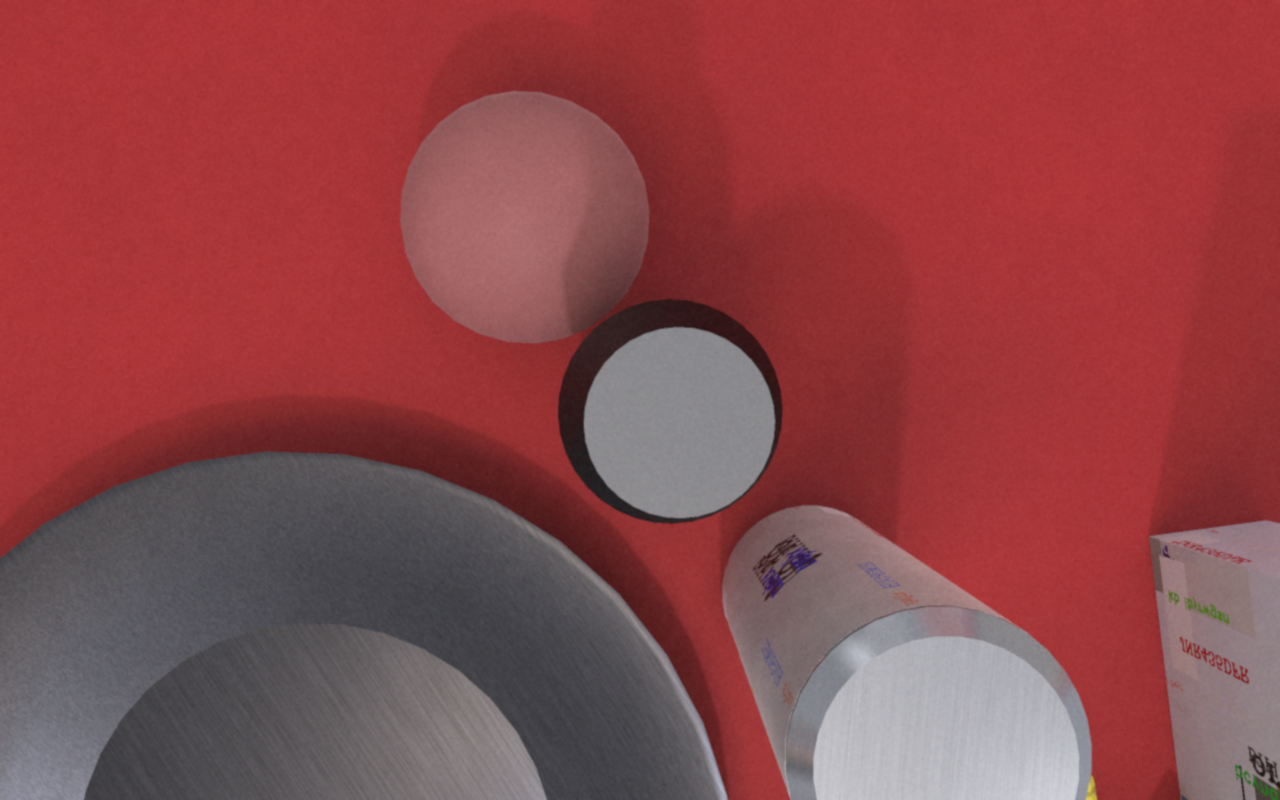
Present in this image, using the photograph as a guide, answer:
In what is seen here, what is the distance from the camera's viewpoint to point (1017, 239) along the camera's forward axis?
0.291 m

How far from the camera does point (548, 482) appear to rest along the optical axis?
0.962ft

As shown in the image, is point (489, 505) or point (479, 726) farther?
point (479, 726)

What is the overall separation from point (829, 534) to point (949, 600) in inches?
2.77

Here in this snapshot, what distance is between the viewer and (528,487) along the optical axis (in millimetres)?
293

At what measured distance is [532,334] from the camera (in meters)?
0.247

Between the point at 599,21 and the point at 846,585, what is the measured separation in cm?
19.0

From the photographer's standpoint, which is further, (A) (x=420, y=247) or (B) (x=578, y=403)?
(A) (x=420, y=247)

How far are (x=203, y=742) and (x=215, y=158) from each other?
0.179 m

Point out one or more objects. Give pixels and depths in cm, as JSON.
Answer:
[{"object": "ball", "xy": [524, 217], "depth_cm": 22.5}, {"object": "bottle", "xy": [670, 411], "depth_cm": 14.9}]

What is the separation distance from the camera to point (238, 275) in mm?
291

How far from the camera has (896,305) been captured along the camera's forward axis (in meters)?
0.292

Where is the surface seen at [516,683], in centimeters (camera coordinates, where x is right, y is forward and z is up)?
(-3.7, 28.8, -8.6)

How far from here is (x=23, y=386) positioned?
0.292m

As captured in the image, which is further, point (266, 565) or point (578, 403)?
point (266, 565)

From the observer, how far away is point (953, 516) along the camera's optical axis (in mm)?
294

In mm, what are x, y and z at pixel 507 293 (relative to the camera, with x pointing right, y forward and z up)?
(-33, 233, 26)

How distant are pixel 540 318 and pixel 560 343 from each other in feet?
0.169
